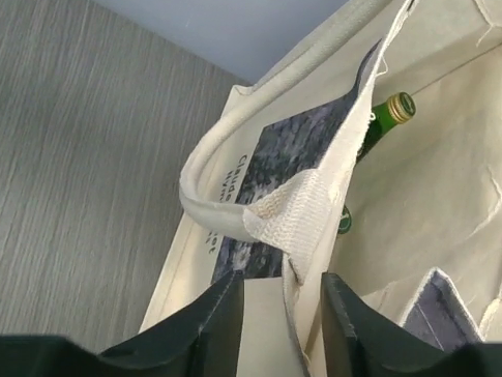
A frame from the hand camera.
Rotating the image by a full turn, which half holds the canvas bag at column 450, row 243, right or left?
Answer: right
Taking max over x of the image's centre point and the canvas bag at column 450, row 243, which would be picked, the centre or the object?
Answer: the object
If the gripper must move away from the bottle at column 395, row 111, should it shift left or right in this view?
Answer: left
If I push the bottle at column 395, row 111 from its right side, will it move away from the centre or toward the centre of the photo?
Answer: toward the centre
